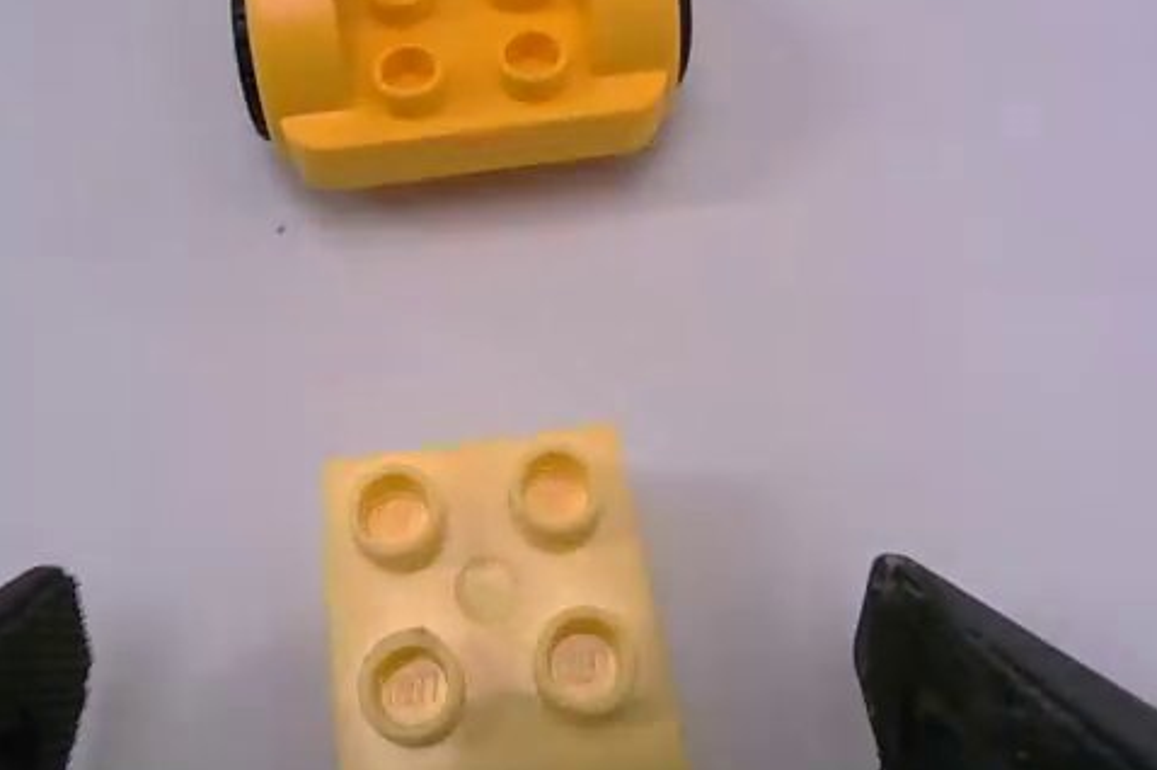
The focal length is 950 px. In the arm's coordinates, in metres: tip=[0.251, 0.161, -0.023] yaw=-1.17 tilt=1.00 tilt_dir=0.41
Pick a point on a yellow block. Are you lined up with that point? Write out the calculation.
Yellow block: pixel (499, 669)
Where the gripper would land if lowered vertically: (469, 616)
Error right in the picture ≈ 0.003 m
Error up in the picture ≈ -0.006 m
Picture right, in the arm's axes = (cos(yaw), sin(yaw)) = (cos(-1.17), sin(-1.17)) = (0.390, -0.921)
Picture up, in the arm's axes = (-sin(yaw), cos(yaw)) = (0.921, 0.390)
Move = error right × picture right + error up × picture up = 0.003 × (0.390, -0.921) + (-0.006) × (0.921, 0.390) = (-0.004, -0.005) m
Goal = tip + move = (0.251, 0.161) + (-0.004, -0.005) = (0.247, 0.156) m
Length of the move = √((-0.004)² + (-0.005)²) = 0.006 m
Lined up (within 0.02 m)? 0.006 < 0.02, so yes
